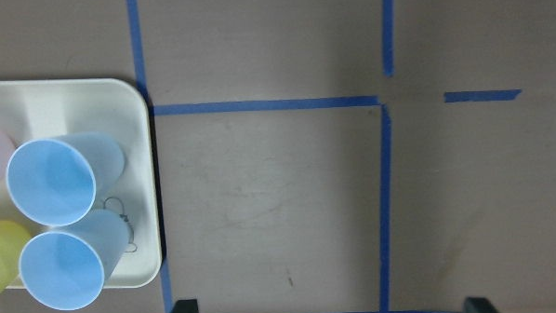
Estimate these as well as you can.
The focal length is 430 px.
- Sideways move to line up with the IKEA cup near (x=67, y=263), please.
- Left by 9.5 inches.
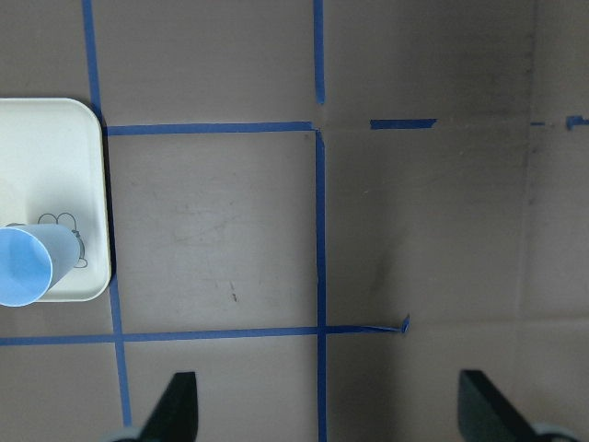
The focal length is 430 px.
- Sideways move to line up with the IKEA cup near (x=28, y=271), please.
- Left by 11.8 inches.
